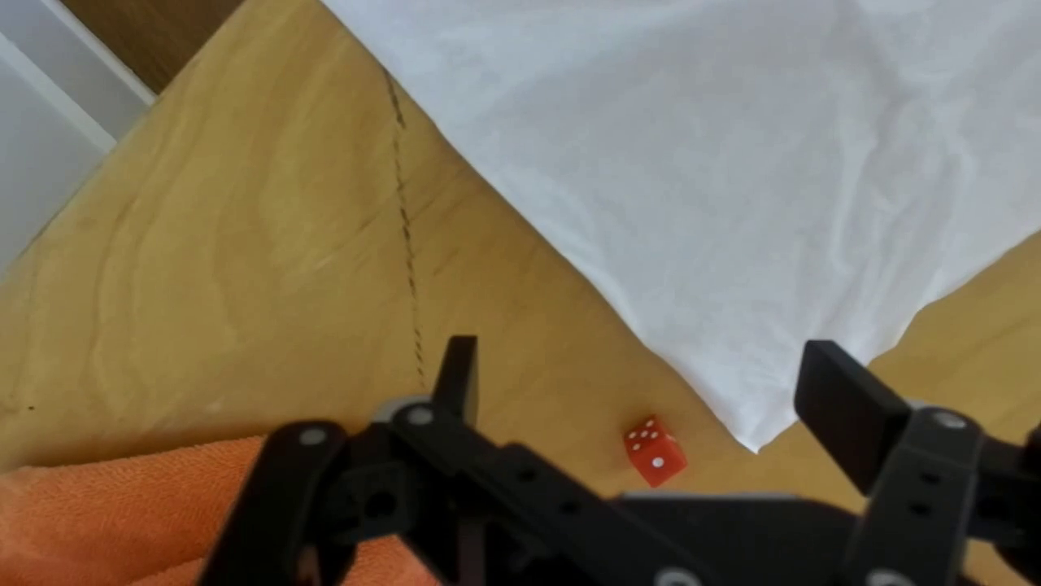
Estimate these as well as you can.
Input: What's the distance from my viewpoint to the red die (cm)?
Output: 20.0 cm
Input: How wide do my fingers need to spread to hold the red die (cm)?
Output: 1.6 cm
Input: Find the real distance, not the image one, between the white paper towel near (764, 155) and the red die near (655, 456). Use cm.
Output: 10.2 cm
